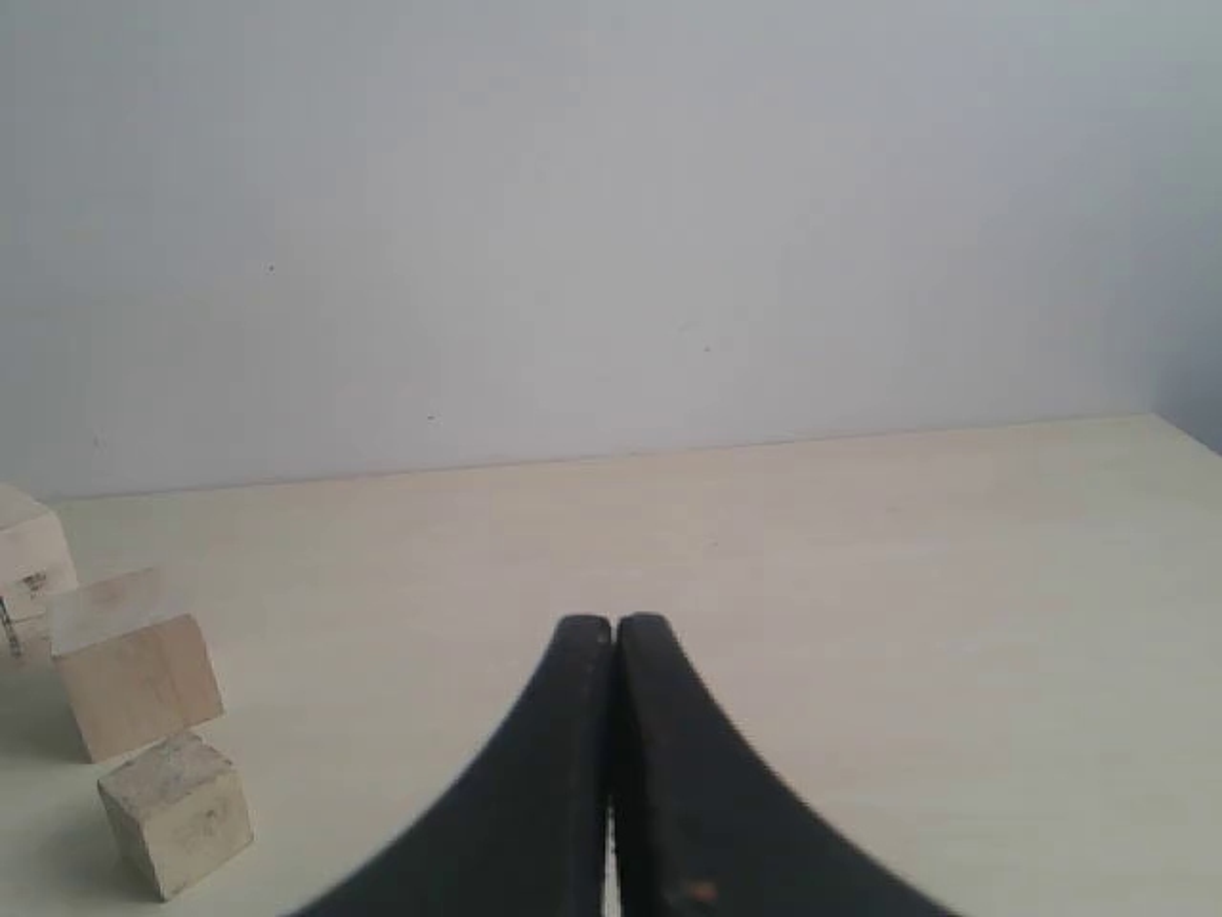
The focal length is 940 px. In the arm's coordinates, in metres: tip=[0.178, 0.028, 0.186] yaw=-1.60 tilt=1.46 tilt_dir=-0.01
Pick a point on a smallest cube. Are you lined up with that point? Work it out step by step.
Smallest cube: at (174, 818)
Where the gripper would land if lowered vertically: below the picture
Offset right in the picture ≈ -0.183 m
Offset up in the picture ≈ 0.161 m
Picture right, in the arm's axes = (cos(yaw), sin(yaw)) = (cos(-1.60), sin(-1.60)) = (-0.029, -1.000)
Picture up, in the arm's axes = (-sin(yaw), cos(yaw)) = (1.000, -0.029)
Move = offset right × picture right + offset up × picture up = -0.183 × (-0.029, -1.000) + 0.161 × (1.000, -0.029) = (0.166, 0.178) m
Goal = tip + move = (0.178, 0.028) + (0.166, 0.178) = (0.344, 0.206) m
Length of the move = √(0.166² + 0.178²) = 0.243 m
Lined up (within 0.02 m)? 0.243 ≥ 0.02, so no
